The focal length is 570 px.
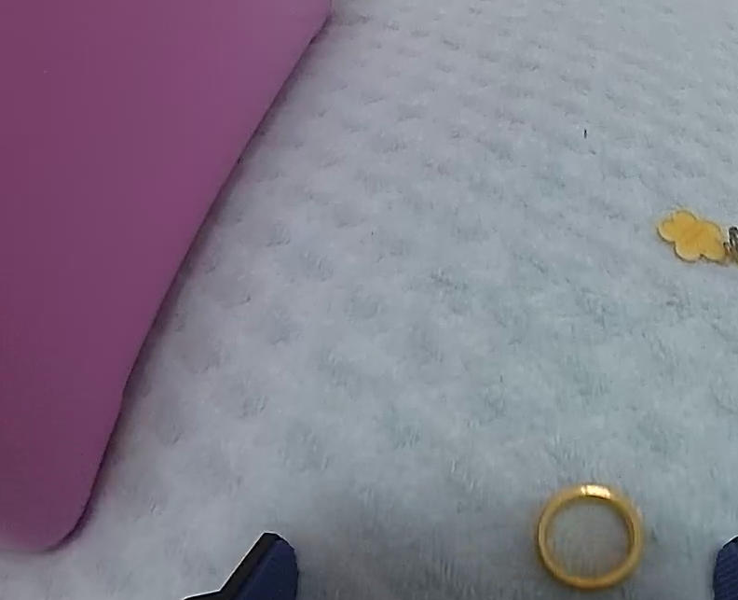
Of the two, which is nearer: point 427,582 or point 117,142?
point 427,582

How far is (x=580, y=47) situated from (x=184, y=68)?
6.69 inches

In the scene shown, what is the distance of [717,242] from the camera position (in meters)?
0.144

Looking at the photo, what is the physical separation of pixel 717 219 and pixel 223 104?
166 millimetres

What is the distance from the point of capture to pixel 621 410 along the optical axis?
11.8 centimetres

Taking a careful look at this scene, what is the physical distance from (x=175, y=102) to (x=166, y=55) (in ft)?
0.050

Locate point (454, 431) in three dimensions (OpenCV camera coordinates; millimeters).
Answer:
(19, 29, 124)

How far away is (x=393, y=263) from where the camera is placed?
161 mm

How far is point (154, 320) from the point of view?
0.536 ft

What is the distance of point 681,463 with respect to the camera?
0.351 feet

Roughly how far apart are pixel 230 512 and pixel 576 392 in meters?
0.085

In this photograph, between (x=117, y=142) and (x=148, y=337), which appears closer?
(x=117, y=142)

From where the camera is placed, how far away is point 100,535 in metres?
0.127

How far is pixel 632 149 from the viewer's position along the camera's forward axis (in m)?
0.177

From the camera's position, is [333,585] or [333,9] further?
[333,9]

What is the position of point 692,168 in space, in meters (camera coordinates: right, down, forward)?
(0.105, -0.048, 0.167)

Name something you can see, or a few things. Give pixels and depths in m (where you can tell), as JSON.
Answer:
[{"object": "purple box", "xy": [13, 135]}, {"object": "pale blue blanket", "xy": [507, 182], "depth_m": 0.175}, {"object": "gold ring", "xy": [588, 534]}]

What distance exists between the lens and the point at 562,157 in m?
0.179
